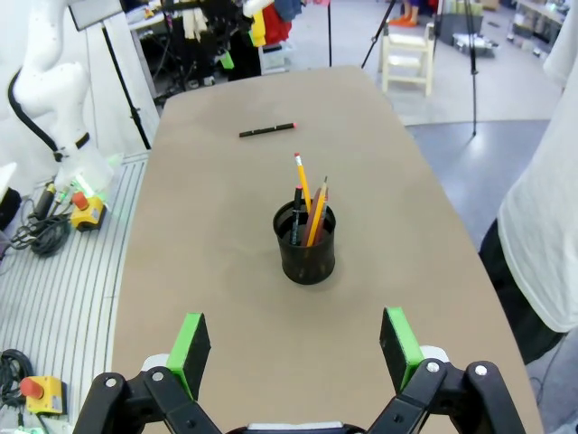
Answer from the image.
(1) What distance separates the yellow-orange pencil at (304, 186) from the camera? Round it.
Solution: The yellow-orange pencil at (304, 186) appears at a camera distance of 44 cm.
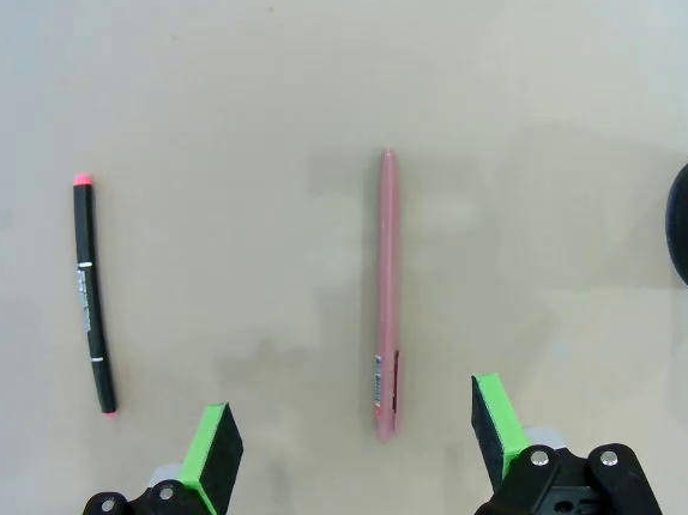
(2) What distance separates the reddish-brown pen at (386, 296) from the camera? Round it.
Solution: The reddish-brown pen at (386, 296) appears at a camera distance of 20 cm.
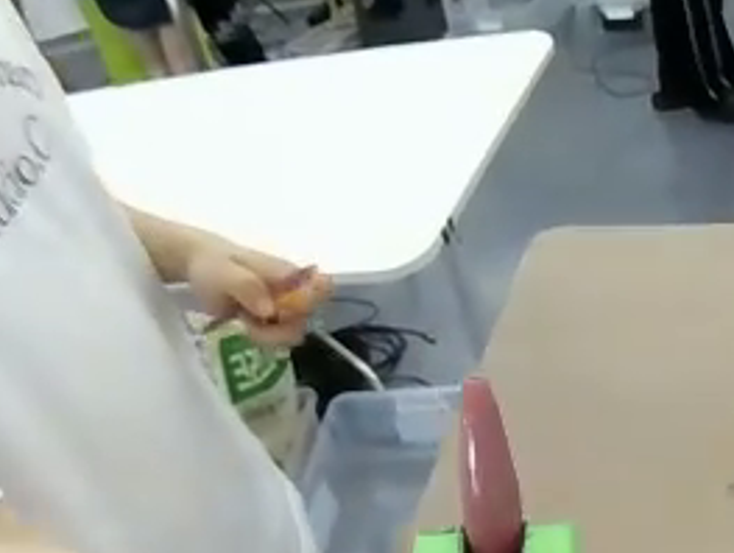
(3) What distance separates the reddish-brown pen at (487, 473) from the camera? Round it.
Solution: The reddish-brown pen at (487, 473) appears at a camera distance of 14 cm.
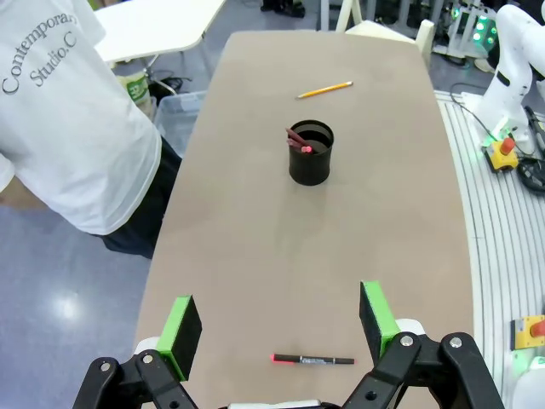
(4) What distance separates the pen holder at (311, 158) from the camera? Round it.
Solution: The pen holder at (311, 158) appears at a camera distance of 52 cm.
